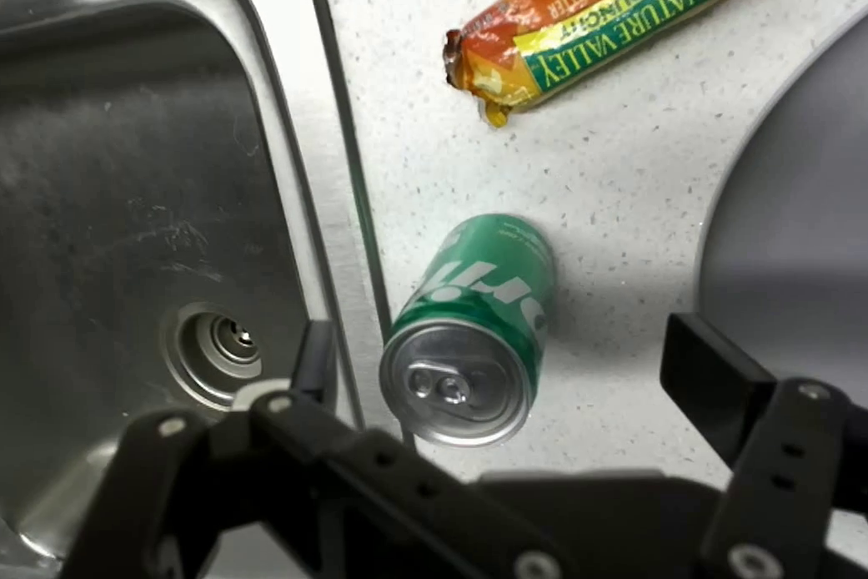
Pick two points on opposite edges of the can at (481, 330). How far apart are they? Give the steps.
Actual size ≈ 5.3 cm
Edges: (398, 316), (545, 341)
Apparent size = sqrt((545 - 398)^2 + (341 - 316)^2) = 149 px
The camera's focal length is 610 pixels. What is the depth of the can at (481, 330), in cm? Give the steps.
Depth = focal length * actual size / apparent size = 610 * 5.3 / 149 = 21.7 cm
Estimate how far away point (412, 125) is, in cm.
28.4
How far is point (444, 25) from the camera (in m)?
0.262
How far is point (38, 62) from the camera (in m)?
0.462
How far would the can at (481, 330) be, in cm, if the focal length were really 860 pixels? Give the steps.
Depth = focal length * actual size / apparent size = 860 * 5.3 / 149 = 30.6 cm
